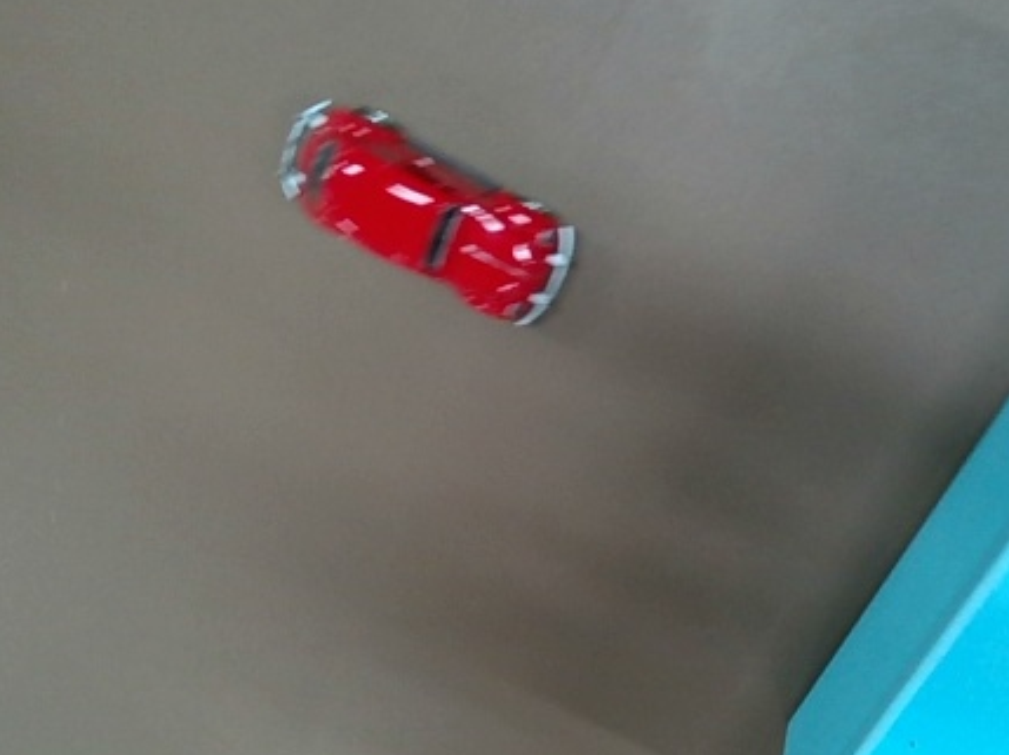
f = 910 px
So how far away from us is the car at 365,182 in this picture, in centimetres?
~34 centimetres
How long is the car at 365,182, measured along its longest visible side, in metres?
~0.13 metres
